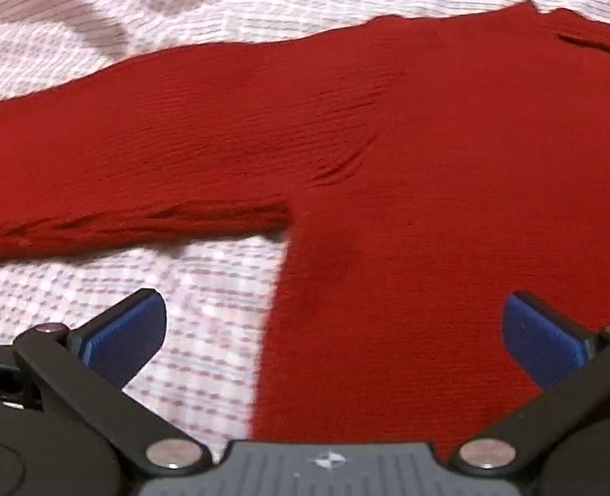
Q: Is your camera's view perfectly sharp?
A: No, the picture is somewhat soft, and the cloth's pattern looks blurry in places.
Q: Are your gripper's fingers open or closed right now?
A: They are open, with a wide gap between the two blue pads.
Q: How far does the red sweater near <476, 167> sit from the spot at pixel <521, 115>?
A: Measured point to point, the spot at pixel <521, 115> and the red sweater near <476, 167> are 5.5 centimeters apart.
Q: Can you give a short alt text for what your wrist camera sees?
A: A red knitted sweater lies spread out on a pale checked cloth, with an open robot gripper in front of it.
